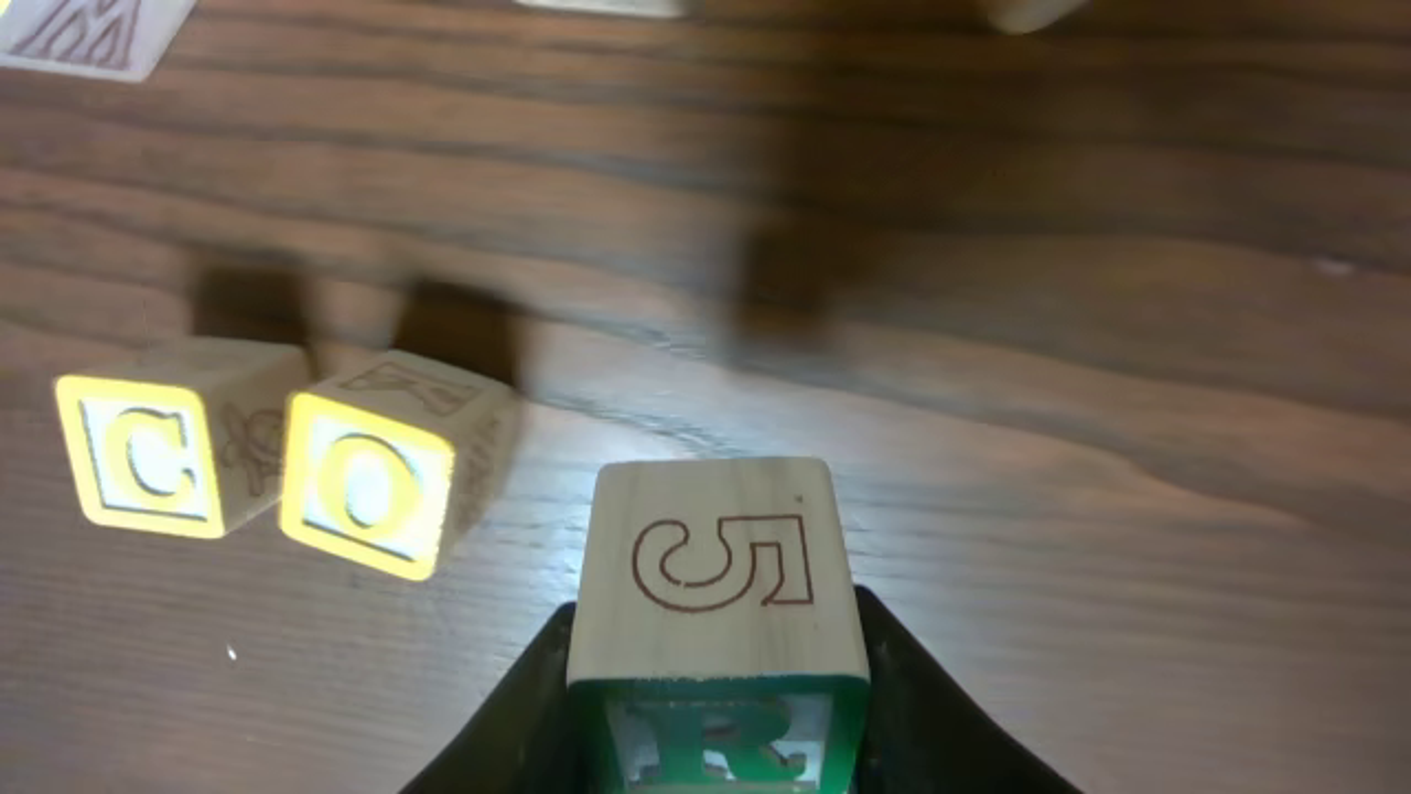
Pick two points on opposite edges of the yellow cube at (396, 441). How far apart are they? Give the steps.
Real size ≈ 4.1 cm
Edges: (359, 561), (423, 357)
Size in pixels = √((423 - 359)² + (561 - 357)²) = 214 px
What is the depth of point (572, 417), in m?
0.148
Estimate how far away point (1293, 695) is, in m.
0.144
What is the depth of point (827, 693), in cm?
7.7
